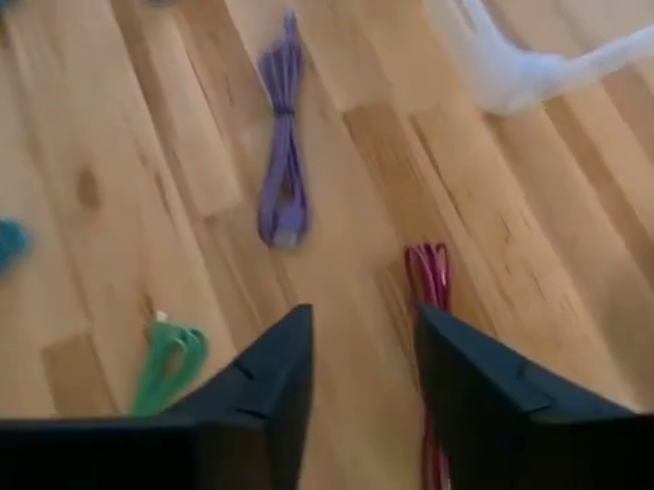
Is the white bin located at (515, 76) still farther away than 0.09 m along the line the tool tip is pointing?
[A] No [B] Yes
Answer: B
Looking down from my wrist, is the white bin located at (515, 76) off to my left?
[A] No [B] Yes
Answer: A
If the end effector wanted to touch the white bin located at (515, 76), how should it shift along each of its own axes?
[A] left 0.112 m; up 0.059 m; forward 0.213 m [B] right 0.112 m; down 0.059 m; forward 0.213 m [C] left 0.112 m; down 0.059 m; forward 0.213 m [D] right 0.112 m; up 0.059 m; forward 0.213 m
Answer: D
